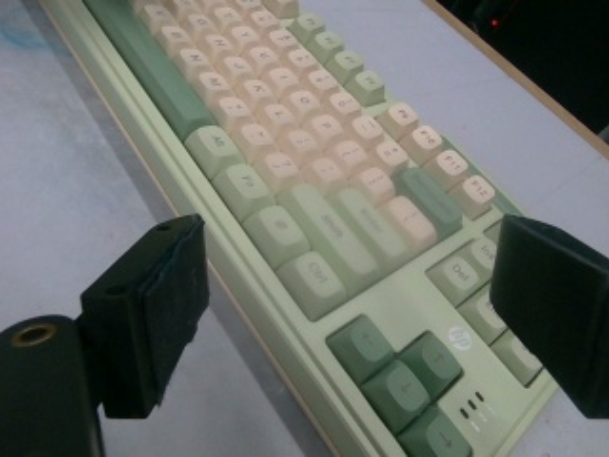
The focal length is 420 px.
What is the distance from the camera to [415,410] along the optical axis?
129 mm

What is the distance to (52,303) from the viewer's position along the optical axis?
141 mm

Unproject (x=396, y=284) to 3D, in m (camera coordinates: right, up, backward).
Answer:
(0.037, -0.023, -0.165)

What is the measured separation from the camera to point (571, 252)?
0.075 meters

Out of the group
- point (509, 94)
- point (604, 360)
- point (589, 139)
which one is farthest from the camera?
point (589, 139)

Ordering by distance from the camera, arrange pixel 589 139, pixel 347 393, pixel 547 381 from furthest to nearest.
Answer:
1. pixel 589 139
2. pixel 547 381
3. pixel 347 393

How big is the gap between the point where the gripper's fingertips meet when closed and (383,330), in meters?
0.052

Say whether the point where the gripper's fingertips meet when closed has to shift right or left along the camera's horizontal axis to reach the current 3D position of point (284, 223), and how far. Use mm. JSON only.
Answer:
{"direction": "left", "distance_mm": 20}

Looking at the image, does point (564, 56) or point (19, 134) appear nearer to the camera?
point (19, 134)

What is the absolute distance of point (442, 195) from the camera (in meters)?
0.192

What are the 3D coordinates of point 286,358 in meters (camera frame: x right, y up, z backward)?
(-0.006, -0.045, -0.143)

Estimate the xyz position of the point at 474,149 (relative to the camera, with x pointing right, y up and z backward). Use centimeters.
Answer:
(12.7, 5.9, -30.3)

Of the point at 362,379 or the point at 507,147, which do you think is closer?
the point at 362,379

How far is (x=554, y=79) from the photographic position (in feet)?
5.089

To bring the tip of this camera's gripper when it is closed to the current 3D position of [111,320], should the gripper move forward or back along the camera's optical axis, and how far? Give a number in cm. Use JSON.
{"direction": "back", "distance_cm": 4.7}

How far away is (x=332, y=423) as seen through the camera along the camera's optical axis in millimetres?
133

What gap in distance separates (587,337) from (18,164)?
0.643 ft

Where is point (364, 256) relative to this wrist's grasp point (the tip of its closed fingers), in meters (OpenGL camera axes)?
(0.011, -0.004, -0.048)

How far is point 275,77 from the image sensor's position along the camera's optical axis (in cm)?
21.2

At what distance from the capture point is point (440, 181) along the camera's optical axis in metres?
0.205

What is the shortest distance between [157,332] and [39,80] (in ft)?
0.604

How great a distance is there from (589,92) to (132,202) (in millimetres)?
1745

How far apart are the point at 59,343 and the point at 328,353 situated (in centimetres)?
9.2

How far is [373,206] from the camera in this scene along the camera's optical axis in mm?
184

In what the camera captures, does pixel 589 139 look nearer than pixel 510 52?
Yes

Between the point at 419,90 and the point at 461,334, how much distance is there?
9.12 inches

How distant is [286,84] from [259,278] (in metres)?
0.111
